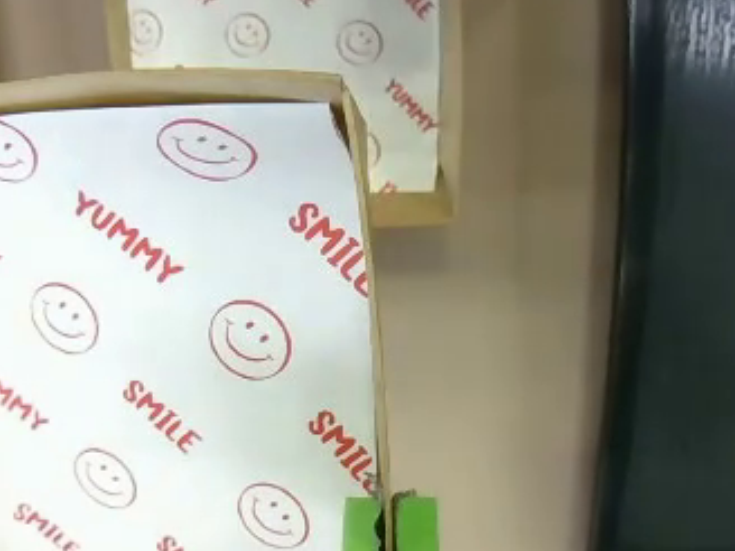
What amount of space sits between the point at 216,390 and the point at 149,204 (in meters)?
0.040

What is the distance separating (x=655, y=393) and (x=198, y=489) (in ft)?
0.795

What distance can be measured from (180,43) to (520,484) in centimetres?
26.0

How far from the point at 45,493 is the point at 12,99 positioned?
0.095 m

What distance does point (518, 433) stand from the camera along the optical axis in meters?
0.375

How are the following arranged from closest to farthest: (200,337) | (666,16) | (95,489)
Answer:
1. (200,337)
2. (95,489)
3. (666,16)

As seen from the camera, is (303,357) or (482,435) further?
(482,435)

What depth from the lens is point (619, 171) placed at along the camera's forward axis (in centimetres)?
30.1

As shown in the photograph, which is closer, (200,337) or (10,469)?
(200,337)

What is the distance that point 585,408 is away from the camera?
36.3 centimetres

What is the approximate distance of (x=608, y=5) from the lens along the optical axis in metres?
0.290

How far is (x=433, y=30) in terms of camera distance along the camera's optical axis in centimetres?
30.3

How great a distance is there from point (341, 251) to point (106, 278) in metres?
0.047

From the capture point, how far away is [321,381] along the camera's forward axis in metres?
0.154

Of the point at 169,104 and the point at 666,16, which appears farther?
the point at 666,16

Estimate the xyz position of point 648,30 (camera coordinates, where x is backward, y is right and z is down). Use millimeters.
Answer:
(-281, 104, -92)

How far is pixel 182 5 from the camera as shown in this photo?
12.29 inches

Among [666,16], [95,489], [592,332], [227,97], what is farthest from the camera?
[592,332]

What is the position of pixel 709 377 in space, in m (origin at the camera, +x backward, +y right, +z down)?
(-0.339, 0.153, 0.044)

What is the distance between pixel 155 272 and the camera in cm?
14.9

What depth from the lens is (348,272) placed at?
143mm

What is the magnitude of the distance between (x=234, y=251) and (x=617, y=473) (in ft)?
0.904

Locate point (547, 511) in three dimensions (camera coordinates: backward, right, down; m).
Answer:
(-0.392, 0.091, 0.119)
